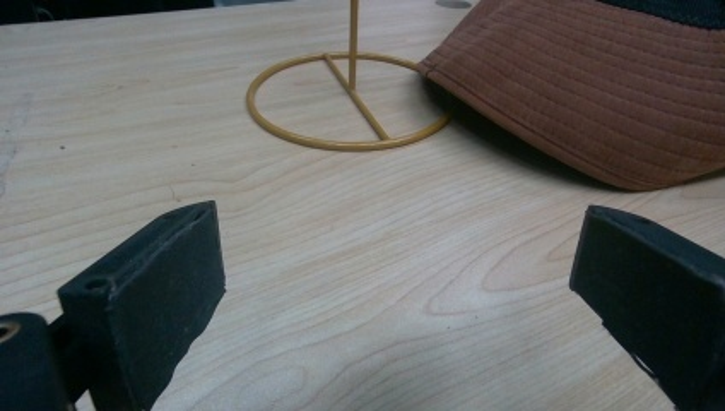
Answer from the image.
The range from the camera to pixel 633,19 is 20.8cm.
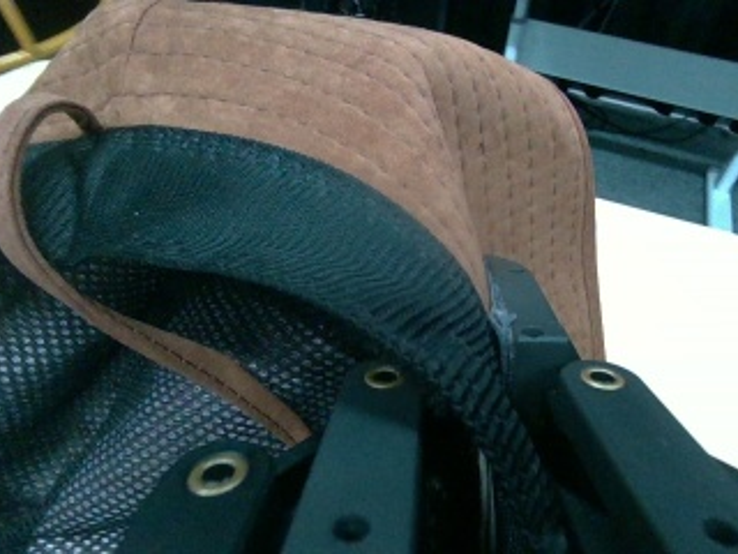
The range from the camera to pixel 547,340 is 7.8cm.
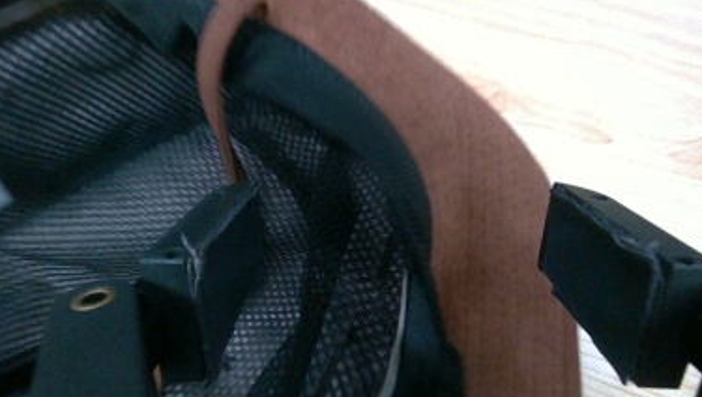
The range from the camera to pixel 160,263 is 6.7cm.
